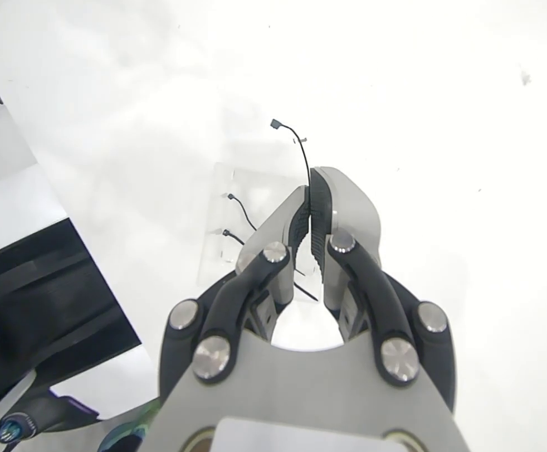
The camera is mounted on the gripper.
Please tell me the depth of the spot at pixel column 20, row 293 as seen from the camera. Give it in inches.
22.8
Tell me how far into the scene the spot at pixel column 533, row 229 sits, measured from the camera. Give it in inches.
7.8
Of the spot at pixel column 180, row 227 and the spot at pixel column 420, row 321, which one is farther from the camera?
spot at pixel column 180, row 227
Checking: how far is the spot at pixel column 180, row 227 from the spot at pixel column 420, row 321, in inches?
8.4
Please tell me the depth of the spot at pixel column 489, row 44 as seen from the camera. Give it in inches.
6.5
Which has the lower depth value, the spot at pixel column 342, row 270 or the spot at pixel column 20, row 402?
spot at pixel column 342, row 270
